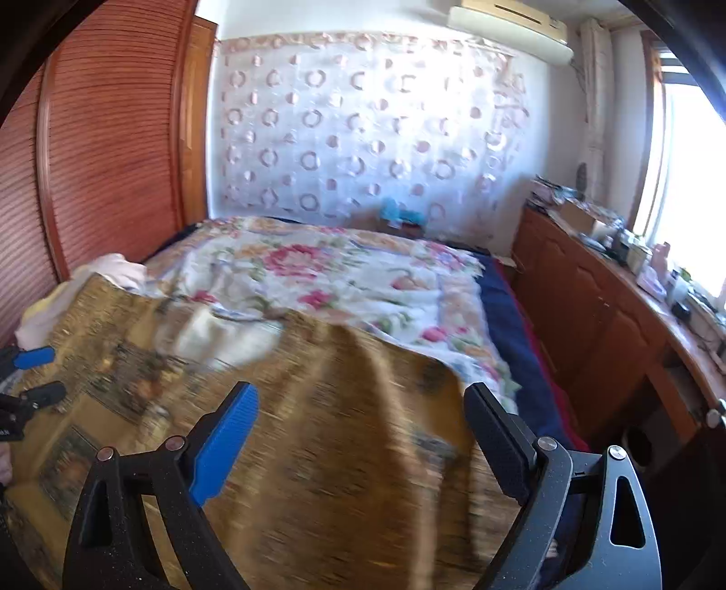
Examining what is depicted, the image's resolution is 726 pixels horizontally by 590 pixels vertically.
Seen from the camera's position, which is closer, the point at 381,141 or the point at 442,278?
the point at 442,278

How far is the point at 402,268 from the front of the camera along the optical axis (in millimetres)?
1025

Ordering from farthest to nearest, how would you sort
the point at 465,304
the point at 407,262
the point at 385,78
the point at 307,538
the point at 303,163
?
the point at 303,163 → the point at 385,78 → the point at 407,262 → the point at 465,304 → the point at 307,538

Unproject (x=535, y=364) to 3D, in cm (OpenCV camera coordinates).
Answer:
(45.0, 13.8, 63.5)

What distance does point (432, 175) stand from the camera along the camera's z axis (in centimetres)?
166.7

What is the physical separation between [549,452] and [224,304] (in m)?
0.790

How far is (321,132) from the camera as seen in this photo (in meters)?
1.596

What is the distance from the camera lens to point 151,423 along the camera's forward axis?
157 mm

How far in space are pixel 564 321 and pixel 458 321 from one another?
0.827 metres

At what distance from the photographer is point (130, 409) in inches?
6.28

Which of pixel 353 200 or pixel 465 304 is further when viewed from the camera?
pixel 353 200

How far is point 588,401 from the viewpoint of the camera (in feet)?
2.899

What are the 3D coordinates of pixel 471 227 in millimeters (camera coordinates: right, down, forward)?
(744, -570, 1790)

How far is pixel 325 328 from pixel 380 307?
52.5cm

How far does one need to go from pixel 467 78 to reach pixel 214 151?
6.100 ft

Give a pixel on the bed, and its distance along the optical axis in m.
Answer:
(345, 277), 0.924 m

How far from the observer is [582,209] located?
109.4 centimetres

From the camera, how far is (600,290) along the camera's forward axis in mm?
909
